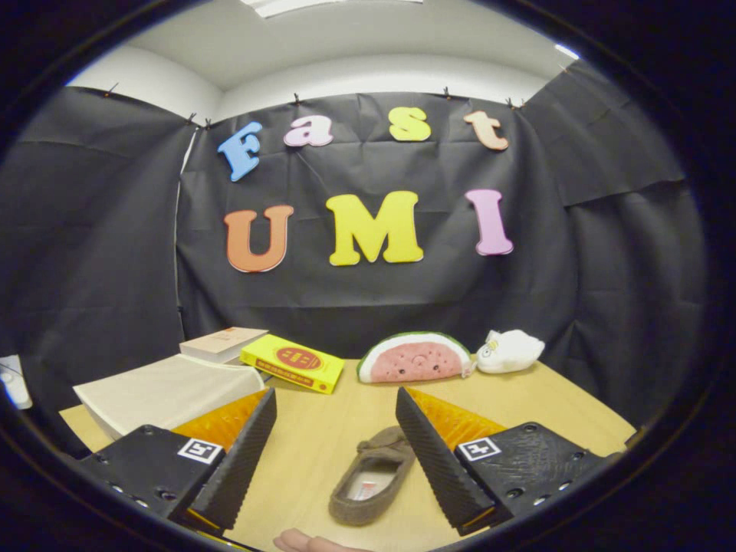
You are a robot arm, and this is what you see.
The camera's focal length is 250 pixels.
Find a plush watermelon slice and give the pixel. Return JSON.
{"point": [415, 358]}

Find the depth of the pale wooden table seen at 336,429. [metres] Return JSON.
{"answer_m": 0.383}

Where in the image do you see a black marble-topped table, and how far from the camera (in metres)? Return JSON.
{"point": null, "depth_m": null}

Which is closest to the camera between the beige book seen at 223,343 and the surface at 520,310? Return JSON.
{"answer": "beige book seen at 223,343"}

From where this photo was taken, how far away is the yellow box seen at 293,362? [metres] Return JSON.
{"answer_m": 0.584}

